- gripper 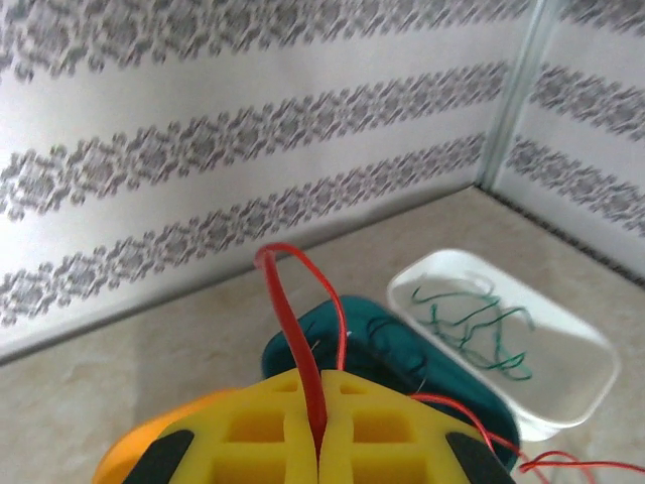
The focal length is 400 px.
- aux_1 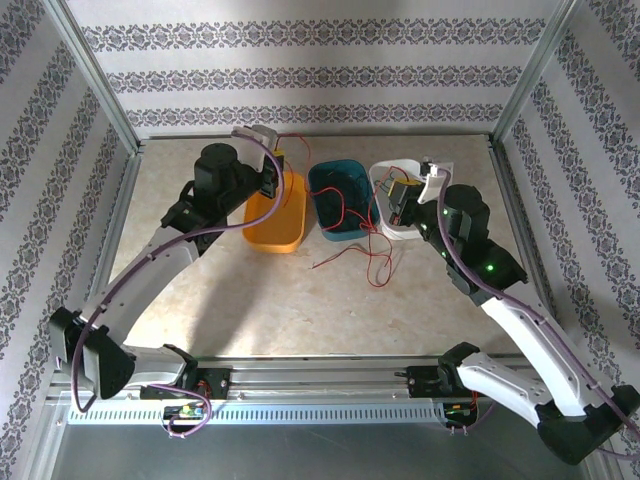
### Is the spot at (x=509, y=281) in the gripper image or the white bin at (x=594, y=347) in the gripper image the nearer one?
the white bin at (x=594, y=347) in the gripper image

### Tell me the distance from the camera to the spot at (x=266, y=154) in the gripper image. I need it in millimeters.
538 millimetres

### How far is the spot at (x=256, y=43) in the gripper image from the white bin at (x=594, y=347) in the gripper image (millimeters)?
518 millimetres

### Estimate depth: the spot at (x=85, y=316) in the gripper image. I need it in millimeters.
522 millimetres

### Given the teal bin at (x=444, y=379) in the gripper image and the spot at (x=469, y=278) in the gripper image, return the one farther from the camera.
the spot at (x=469, y=278) in the gripper image

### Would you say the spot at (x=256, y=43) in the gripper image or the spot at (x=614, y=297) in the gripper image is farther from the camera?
the spot at (x=614, y=297) in the gripper image

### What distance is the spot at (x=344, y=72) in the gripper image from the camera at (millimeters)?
530 millimetres

